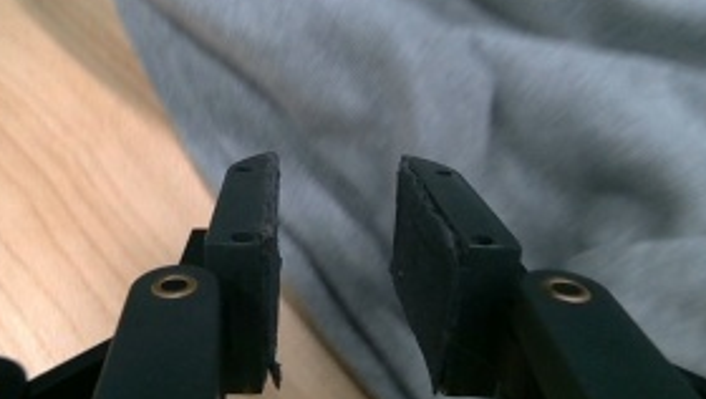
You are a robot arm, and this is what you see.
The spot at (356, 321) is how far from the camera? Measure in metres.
approximately 0.105 metres
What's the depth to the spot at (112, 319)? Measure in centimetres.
approximately 11.8 centimetres
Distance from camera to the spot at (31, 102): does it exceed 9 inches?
no
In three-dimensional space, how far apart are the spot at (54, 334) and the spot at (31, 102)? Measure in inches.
approximately 2.6 inches
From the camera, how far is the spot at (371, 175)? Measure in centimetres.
approximately 11.1 centimetres
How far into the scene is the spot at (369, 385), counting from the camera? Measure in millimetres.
approximately 117 millimetres
